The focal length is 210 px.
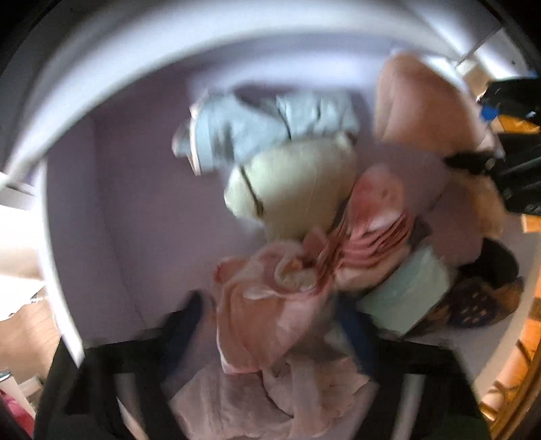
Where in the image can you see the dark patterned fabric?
[473, 304]

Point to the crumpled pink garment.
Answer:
(263, 321)

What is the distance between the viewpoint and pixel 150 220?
14.7 cm

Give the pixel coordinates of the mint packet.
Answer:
(405, 291)

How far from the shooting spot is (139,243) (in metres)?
0.145

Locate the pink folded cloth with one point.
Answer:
[379,230]

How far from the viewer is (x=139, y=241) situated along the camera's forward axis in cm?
14.5

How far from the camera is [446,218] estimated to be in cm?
15.6
